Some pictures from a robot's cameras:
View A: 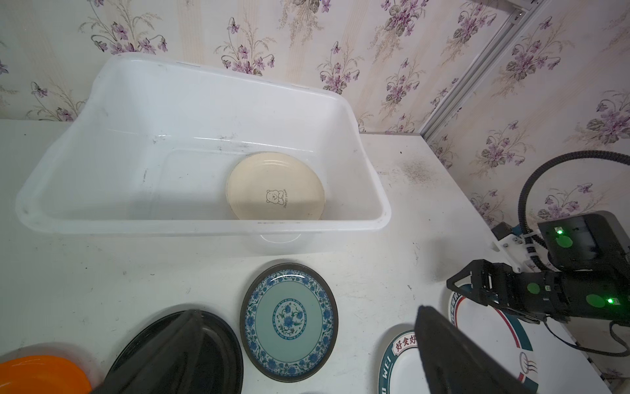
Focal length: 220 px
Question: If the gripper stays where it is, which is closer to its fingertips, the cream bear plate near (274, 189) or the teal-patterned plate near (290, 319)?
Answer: teal-patterned plate

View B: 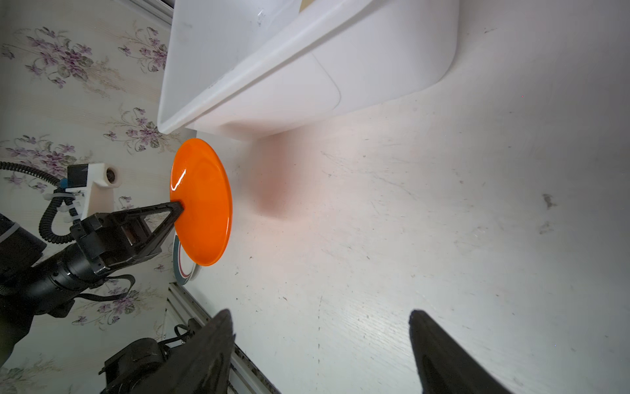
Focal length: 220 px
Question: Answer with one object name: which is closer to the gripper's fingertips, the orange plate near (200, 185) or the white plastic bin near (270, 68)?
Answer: white plastic bin

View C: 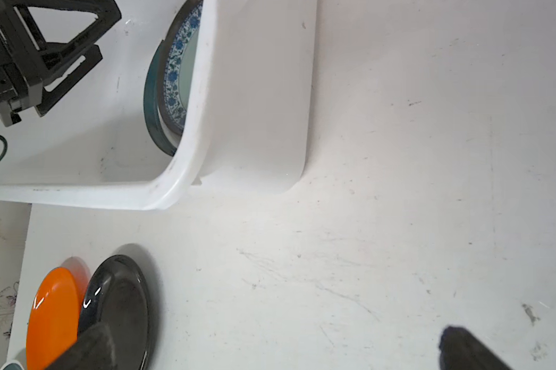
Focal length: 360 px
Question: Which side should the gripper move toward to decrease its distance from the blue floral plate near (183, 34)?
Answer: left

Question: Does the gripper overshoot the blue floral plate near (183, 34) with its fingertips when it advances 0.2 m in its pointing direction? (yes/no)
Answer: No

